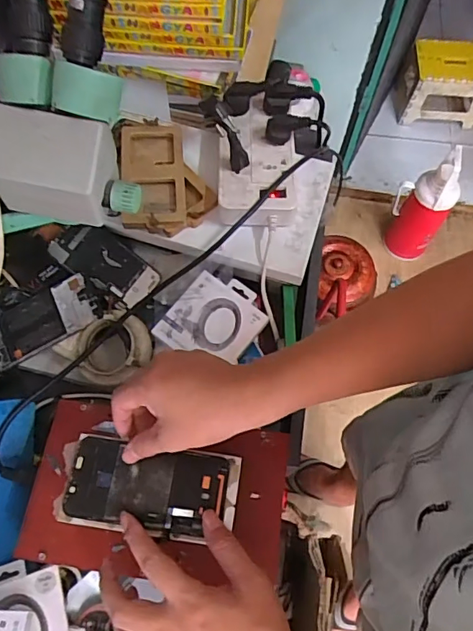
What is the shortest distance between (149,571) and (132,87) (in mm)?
667

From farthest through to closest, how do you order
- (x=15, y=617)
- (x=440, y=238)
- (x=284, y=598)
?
(x=440, y=238) > (x=284, y=598) > (x=15, y=617)

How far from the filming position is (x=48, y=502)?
512mm

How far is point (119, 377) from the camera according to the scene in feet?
1.957

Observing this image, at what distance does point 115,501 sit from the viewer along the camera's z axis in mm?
459

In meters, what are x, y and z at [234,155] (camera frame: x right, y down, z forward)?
(-0.002, -0.201, 0.616)

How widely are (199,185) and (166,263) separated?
0.372 ft

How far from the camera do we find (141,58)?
2.336 ft

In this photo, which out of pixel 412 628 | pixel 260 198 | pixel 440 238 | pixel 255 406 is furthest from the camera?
pixel 440 238

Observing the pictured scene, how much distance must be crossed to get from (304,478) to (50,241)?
0.922 meters

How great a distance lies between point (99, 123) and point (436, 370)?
384 millimetres

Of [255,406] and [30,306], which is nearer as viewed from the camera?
[255,406]

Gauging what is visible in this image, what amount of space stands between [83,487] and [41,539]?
0.085 metres

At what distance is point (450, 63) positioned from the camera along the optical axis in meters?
1.733

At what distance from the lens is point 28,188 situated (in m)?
0.488

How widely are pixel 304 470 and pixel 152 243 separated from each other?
2.823 feet

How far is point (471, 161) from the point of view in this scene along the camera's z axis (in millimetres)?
1827

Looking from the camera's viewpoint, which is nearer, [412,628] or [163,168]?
[412,628]

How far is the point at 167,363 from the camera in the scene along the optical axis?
426 mm

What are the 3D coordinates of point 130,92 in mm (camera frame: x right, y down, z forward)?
(-164, -346, 761)

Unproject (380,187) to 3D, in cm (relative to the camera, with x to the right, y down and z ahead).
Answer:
(53.6, -47.7, 182.3)

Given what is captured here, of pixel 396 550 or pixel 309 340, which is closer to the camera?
pixel 396 550

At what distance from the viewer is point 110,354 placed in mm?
652
